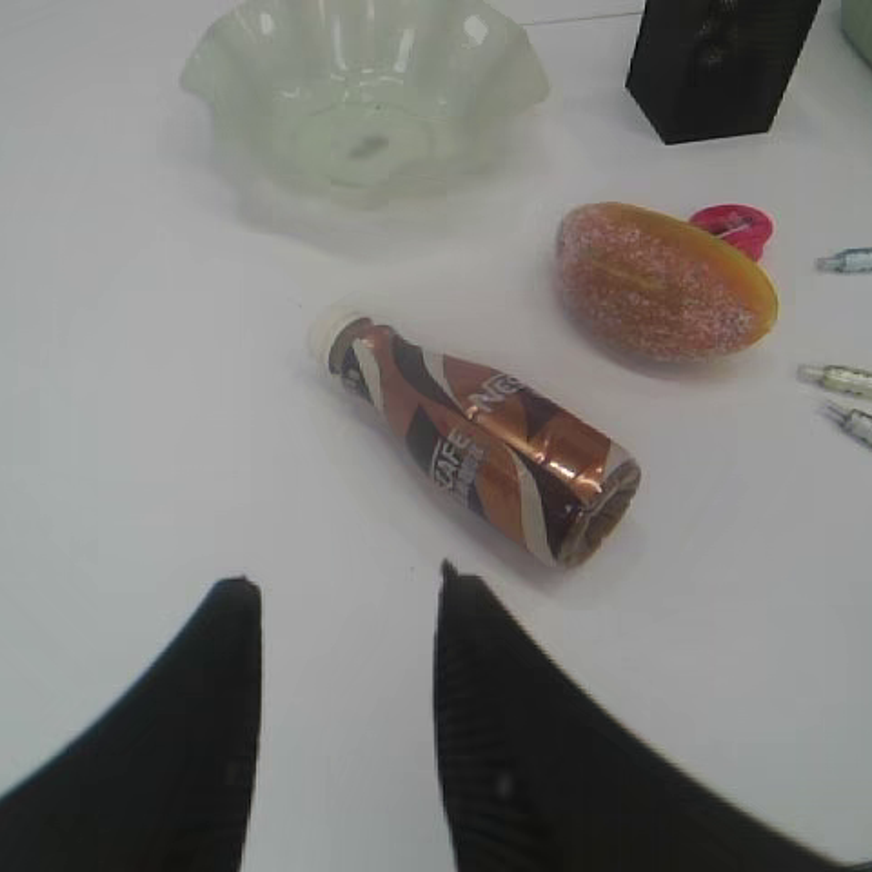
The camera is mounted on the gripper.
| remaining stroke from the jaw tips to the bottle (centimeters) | 23.5 |
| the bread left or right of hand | right |
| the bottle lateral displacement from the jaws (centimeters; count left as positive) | -5.9 |
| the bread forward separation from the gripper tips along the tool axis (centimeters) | 31.4 |
